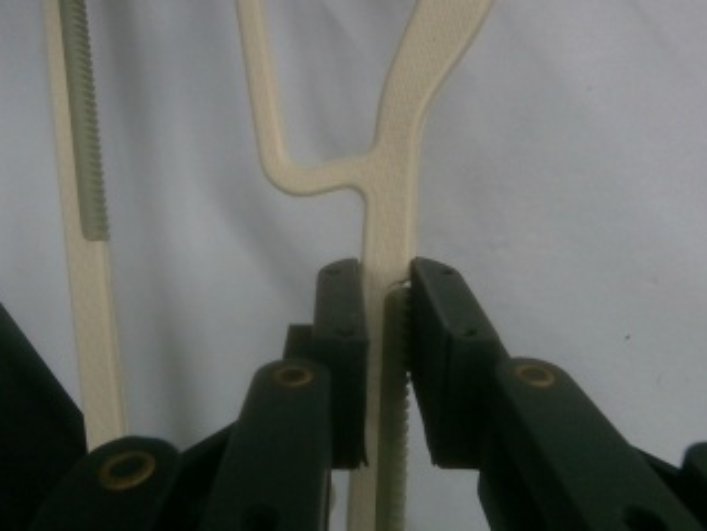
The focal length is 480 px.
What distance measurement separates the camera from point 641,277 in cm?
16.5

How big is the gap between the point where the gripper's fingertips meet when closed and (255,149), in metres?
0.070

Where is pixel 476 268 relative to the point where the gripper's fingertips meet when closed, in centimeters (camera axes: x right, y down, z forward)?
(3.4, -0.5, 4.5)

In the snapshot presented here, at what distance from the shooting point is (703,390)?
0.538ft

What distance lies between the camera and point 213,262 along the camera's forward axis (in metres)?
0.148

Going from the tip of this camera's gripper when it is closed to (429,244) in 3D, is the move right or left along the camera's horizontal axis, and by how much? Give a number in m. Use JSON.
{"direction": "right", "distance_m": 0.019}

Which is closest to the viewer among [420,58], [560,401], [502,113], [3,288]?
[560,401]

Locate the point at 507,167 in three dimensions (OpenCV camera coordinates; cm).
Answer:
(5.1, -3.3, 16.2)

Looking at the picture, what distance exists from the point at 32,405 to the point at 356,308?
0.393 feet

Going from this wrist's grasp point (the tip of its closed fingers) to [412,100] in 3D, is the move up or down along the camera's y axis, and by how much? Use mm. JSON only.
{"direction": "up", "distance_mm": 38}

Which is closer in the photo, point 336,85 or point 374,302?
point 374,302

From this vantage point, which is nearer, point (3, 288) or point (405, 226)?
point (405, 226)

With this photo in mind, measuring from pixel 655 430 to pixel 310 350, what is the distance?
5.66 inches

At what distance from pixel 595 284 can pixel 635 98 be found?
0.222ft

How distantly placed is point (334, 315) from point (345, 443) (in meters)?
0.020

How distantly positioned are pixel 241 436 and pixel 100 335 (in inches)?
2.34

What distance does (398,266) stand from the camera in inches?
3.65

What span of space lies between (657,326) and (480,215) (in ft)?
0.233

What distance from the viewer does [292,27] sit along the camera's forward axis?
15.5 cm

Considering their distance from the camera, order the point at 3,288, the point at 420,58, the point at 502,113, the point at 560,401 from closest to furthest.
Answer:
the point at 560,401
the point at 420,58
the point at 3,288
the point at 502,113

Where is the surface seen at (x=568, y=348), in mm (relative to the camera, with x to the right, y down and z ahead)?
(71, 27, 160)

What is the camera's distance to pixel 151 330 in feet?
0.475

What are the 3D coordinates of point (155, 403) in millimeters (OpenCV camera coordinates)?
(-60, 42, 143)

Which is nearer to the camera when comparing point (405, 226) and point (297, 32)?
point (405, 226)

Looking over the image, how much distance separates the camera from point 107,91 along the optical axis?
14.8 centimetres

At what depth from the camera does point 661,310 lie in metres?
0.165

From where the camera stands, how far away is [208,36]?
0.154m
